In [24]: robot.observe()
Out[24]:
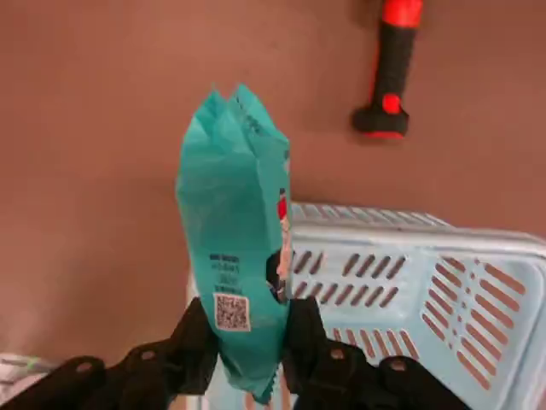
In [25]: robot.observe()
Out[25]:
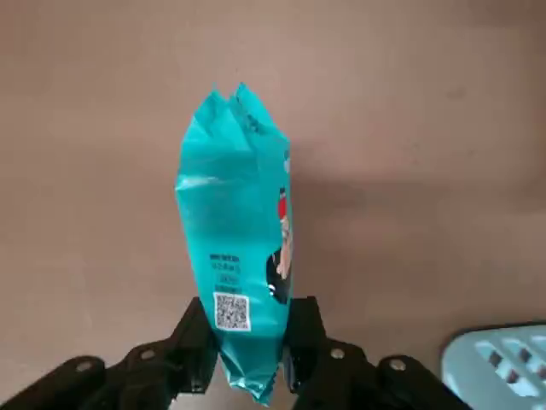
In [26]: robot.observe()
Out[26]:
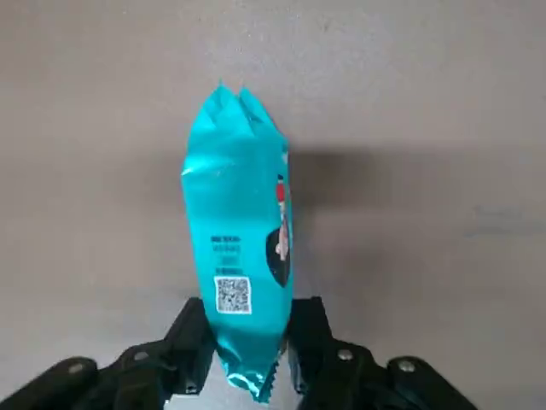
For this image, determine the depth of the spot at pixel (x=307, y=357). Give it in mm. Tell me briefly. The depth is 106 mm.
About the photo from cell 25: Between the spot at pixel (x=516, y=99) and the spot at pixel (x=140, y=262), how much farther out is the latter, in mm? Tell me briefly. My estimate is 48 mm.
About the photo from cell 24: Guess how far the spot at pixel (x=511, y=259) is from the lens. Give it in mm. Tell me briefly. Around 259 mm.
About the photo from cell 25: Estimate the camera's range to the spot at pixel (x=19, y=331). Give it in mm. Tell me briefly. It's roughly 289 mm from the lens.
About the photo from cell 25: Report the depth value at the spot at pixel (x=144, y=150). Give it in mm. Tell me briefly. Depth: 243 mm.
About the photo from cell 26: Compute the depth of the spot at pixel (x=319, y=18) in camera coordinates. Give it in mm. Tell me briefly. Its depth is about 143 mm.
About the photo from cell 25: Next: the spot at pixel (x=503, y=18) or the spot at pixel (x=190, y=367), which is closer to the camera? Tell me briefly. the spot at pixel (x=190, y=367)
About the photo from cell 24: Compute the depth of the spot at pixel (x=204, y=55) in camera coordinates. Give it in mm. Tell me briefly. Roughly 363 mm from the viewpoint.
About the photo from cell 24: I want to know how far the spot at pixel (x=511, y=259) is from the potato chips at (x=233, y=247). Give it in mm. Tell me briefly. They're about 261 mm apart.
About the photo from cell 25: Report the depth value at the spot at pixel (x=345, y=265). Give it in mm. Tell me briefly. Roughly 253 mm from the viewpoint.
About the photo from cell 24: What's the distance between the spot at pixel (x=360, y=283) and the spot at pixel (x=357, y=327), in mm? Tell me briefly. 65 mm or so.
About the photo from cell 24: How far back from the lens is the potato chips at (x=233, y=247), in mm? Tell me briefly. It's roughly 91 mm from the lens.
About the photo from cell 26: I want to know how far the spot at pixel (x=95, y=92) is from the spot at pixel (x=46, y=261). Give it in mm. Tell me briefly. It's about 103 mm.
